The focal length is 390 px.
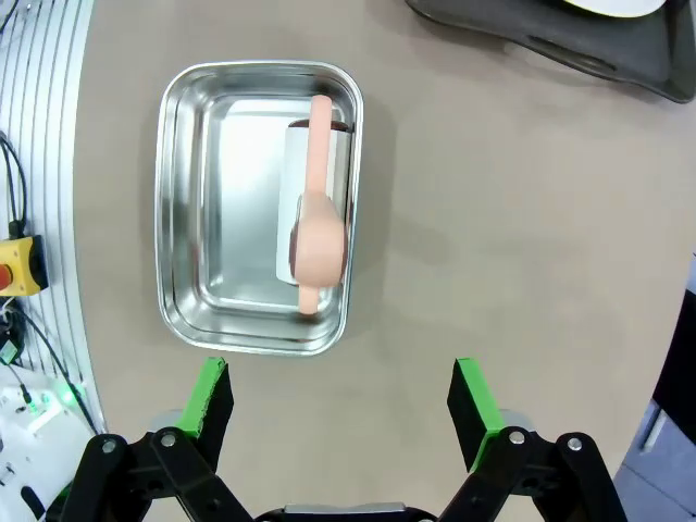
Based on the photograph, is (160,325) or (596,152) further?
(160,325)

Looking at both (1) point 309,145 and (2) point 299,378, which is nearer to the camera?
(1) point 309,145

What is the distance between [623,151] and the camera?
270 mm

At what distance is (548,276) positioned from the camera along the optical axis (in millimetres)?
297

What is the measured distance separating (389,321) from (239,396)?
0.482 feet

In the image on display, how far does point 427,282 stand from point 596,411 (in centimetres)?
23.8

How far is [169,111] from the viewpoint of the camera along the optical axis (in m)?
0.219

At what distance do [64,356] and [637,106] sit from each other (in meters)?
0.781

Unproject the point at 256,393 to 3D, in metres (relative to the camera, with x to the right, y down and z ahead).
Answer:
(-0.080, 0.108, 0.324)

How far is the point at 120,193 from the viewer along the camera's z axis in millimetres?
283

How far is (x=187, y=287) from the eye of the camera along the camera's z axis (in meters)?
0.279

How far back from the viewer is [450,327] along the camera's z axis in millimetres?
308

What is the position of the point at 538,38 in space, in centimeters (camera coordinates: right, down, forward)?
(14.9, -18.1, 24.8)

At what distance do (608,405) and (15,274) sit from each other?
0.732 meters

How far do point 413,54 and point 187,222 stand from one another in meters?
0.206

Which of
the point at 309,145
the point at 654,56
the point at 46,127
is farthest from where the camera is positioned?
the point at 46,127

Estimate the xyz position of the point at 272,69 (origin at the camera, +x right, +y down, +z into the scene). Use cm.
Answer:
(-4.7, -12.1, 21.7)

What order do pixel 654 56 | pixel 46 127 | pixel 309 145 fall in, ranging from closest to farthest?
1. pixel 309 145
2. pixel 654 56
3. pixel 46 127

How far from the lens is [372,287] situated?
301 millimetres

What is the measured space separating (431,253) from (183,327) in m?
0.188

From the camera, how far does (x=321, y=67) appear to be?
0.211 meters

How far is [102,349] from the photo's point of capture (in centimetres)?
31.7
